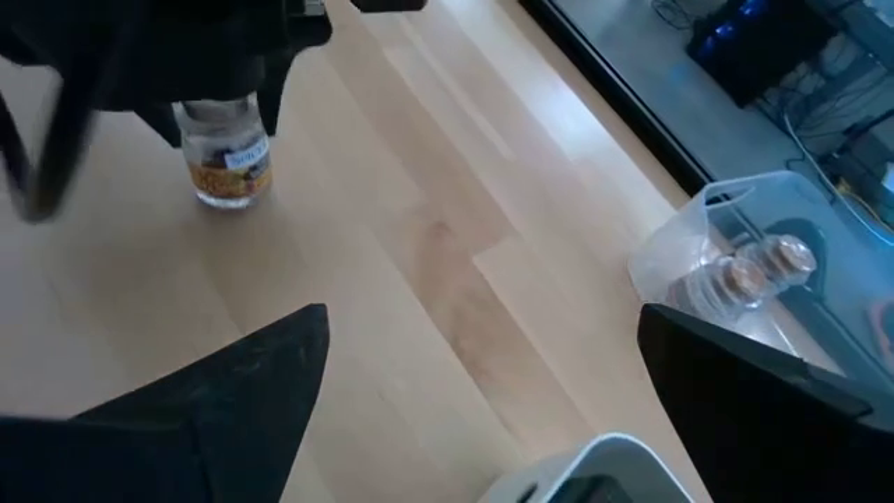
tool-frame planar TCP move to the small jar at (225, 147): left: 11.5 cm, up: 2.7 cm
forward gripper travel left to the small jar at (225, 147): 12.1 cm
